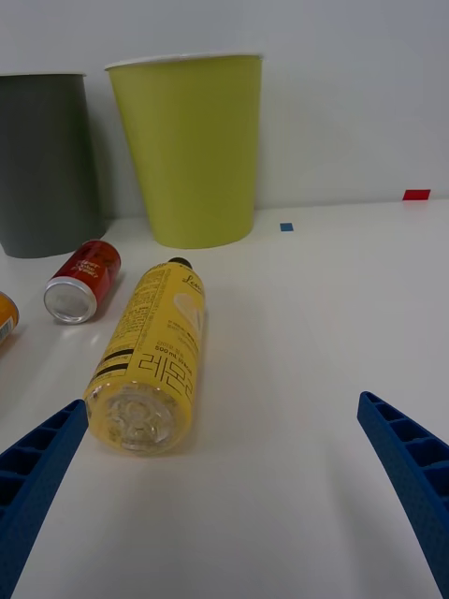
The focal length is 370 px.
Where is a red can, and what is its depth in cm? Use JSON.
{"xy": [83, 282], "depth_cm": 35.5}
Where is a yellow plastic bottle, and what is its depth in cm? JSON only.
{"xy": [154, 356], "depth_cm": 21.5}
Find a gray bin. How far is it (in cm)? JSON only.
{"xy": [42, 164], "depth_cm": 47.6}
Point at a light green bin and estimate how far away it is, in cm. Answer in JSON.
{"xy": [192, 151], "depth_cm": 45.2}
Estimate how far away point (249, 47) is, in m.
0.534
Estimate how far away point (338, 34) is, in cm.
52.6
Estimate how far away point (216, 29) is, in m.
0.523
